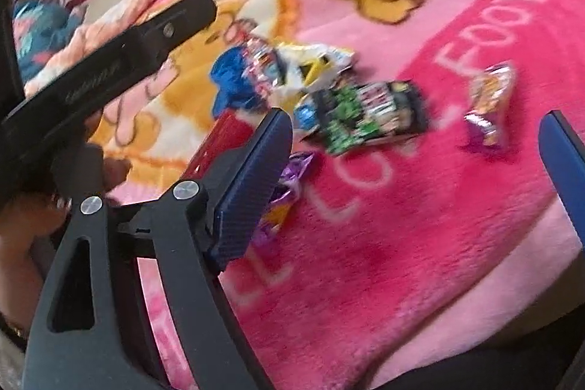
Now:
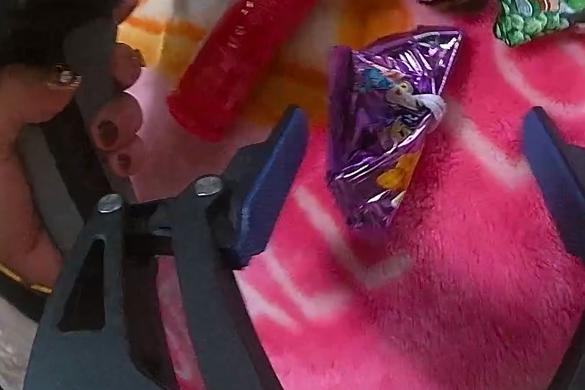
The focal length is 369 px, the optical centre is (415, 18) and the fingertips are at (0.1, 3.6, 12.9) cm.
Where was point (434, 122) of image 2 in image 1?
[293, 192]
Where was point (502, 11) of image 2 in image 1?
[330, 139]
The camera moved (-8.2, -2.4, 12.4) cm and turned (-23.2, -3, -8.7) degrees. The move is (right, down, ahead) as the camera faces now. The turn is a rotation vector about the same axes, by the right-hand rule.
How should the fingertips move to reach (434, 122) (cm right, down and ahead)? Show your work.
Same point in image 1: (293, 192)
Lens distortion: too large to triangulate
Depth ≈ 11.4 cm
Right of the camera = (x - centre x) * depth / focal length = (434 - 415) * 11.4 / 369 = 0.6 cm
Down from the camera = (y - centre y) * depth / focal length = (122 - 18) * 11.4 / 369 = 3.2 cm
Offset = (right, down, depth) - fingertips = (0.6, 3.2, 11.4) - (0.1, 3.6, 12.9) = (0.5, -0.4, -1.5) cm
If I closed now, would that point be between the fingertips? yes
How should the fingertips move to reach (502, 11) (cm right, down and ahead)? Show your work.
Same point in image 1: (330, 139)
Lens distortion: too large to triangulate
Depth ≈ 13.3 cm
Right of the camera = (x - centre x) * depth / focal length = (502 - 415) * 13.3 / 369 = 3.1 cm
Down from the camera = (y - centre y) * depth / focal length = (11 - 18) * 13.3 / 369 = -0.3 cm
Offset = (right, down, depth) - fingertips = (3.1, -0.3, 13.3) - (0.1, 3.6, 12.9) = (3.0, -3.9, 0.4) cm
If I closed now, would that point be between the fingertips? no
